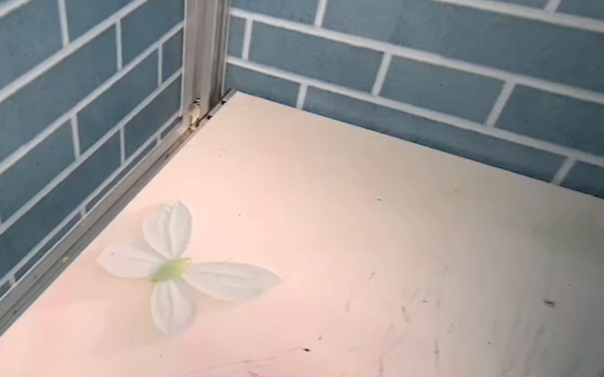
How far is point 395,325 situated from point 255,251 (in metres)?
0.098

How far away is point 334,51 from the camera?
51.2 cm

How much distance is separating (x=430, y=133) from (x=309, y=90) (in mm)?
114

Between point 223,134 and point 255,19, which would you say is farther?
point 255,19

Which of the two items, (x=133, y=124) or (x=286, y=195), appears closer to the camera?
(x=286, y=195)

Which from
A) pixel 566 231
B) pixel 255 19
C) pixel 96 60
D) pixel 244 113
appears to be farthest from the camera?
pixel 255 19

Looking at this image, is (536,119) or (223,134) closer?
(223,134)

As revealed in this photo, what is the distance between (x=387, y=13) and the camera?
48.5cm

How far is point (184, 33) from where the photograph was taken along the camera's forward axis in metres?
0.508

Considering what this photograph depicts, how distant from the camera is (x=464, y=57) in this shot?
484mm

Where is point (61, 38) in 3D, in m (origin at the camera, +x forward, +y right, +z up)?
(0.334, -0.160, 0.096)

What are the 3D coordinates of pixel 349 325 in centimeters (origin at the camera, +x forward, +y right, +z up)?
(31.9, 2.7, -7.9)

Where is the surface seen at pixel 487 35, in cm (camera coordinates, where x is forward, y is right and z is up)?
(47.2, 12.6, 9.8)

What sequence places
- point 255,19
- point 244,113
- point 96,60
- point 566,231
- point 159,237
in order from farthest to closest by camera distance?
point 255,19 → point 244,113 → point 566,231 → point 96,60 → point 159,237

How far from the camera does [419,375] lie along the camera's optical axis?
302 mm

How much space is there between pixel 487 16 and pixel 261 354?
0.996ft

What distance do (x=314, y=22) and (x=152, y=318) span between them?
12.24 inches

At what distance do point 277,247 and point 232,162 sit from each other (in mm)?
98

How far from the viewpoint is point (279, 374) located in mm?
280

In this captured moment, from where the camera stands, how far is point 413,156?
18.58 inches

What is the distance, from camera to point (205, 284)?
32.1cm

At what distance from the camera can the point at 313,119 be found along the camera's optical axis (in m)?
0.495

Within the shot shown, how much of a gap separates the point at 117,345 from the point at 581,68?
1.252 ft
